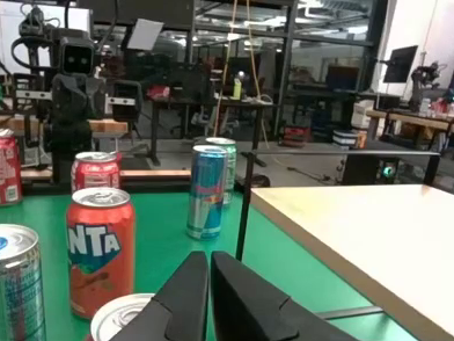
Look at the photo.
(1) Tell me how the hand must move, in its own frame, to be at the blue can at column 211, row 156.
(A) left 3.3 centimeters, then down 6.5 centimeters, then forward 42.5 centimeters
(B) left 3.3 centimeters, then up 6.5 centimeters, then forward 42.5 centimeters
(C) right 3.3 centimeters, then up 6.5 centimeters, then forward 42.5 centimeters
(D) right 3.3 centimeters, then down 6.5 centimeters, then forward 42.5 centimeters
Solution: D
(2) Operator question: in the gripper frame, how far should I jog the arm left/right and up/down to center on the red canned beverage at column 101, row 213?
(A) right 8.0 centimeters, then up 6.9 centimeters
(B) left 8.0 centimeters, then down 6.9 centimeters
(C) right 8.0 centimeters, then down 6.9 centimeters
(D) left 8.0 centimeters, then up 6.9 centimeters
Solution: B
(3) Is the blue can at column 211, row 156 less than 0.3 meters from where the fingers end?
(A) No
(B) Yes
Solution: A
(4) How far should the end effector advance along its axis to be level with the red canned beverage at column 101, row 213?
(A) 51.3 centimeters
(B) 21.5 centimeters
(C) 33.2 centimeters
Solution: B
